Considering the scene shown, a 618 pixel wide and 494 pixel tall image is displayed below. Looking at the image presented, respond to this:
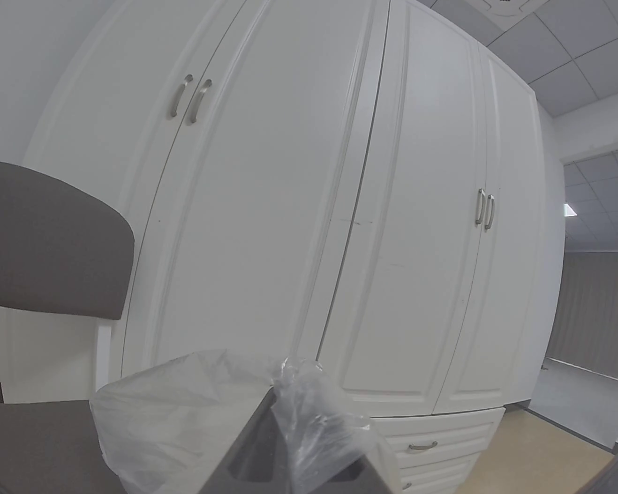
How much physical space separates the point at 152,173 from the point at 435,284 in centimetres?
68.3

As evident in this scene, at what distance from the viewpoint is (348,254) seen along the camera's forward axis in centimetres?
50.7

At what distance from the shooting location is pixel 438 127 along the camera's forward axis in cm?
58.8

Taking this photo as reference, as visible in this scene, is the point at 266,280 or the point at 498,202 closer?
the point at 266,280

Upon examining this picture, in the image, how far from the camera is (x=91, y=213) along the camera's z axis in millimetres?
303

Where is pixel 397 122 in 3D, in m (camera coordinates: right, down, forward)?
(0.220, -0.308, 0.554)

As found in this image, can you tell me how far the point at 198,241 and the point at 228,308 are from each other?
0.466 feet

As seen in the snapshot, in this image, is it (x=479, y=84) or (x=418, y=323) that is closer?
(x=418, y=323)

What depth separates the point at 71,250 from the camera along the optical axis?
275mm

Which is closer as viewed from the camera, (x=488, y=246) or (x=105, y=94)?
(x=105, y=94)

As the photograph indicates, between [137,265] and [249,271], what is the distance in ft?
0.729

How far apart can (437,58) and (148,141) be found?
2.789 ft

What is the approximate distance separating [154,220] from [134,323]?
0.208 m

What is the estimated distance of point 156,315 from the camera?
0.407 m

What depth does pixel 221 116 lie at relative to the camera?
452mm

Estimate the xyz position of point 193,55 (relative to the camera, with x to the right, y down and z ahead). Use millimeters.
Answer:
(-254, -447, 439)

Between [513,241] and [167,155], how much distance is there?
0.982 metres

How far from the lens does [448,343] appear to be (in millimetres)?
577

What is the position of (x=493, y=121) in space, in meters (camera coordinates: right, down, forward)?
(0.622, -0.428, 0.659)

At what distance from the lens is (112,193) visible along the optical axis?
39.2cm

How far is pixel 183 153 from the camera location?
1.416 ft
